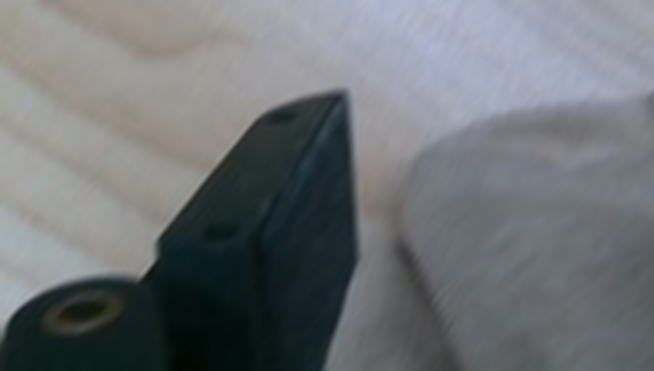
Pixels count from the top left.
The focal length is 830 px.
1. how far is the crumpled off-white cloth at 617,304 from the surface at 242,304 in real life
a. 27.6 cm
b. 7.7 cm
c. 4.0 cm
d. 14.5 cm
b
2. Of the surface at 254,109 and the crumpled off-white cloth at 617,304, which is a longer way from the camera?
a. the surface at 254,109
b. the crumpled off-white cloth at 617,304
a
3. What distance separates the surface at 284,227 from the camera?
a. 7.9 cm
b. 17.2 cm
a
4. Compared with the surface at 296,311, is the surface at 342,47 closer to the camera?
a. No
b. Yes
a
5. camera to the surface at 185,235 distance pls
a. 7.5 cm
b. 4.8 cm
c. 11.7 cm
a
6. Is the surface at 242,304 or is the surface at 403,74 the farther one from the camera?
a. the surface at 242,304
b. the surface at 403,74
b
